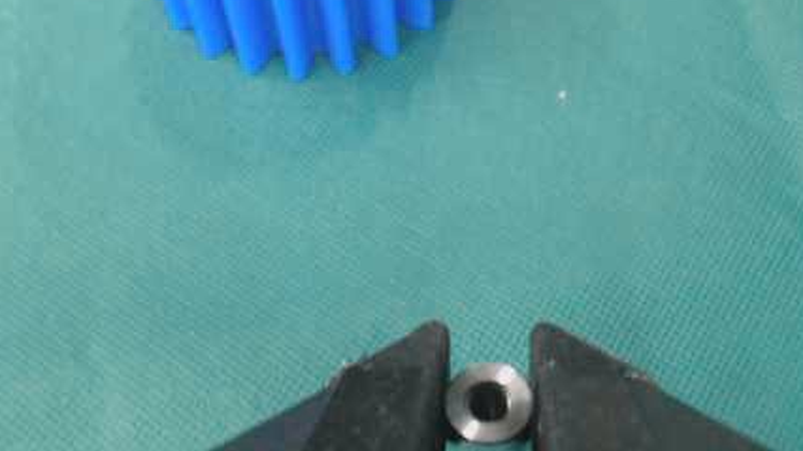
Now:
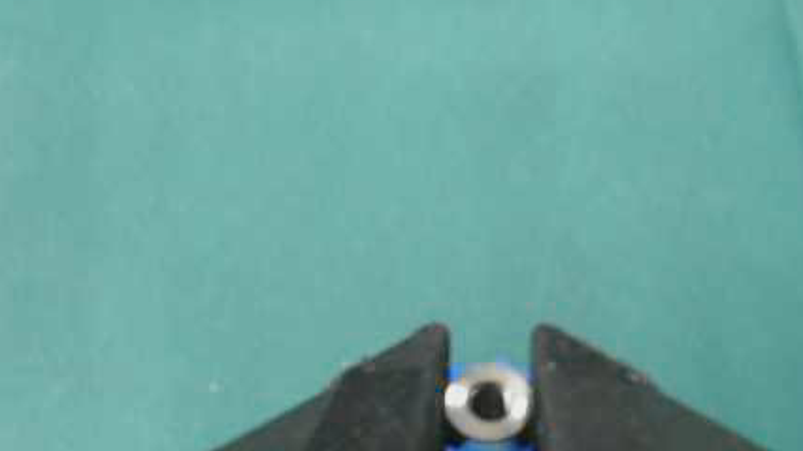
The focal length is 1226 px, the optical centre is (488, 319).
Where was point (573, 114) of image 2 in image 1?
out of view
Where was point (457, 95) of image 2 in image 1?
out of view
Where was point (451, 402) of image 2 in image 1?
moved
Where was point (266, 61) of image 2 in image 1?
out of view
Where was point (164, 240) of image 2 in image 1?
out of view
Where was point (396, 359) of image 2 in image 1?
on the gripper
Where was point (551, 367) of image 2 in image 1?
on the gripper
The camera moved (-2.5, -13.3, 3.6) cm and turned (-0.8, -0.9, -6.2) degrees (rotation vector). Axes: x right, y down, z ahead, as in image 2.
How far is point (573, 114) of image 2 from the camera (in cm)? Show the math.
Match in image 1: out of view, so can't triangulate
Depth ≈ 27.4 cm
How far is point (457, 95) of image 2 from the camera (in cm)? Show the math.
Match in image 1: out of view, so can't triangulate
Depth ≈ 27.5 cm
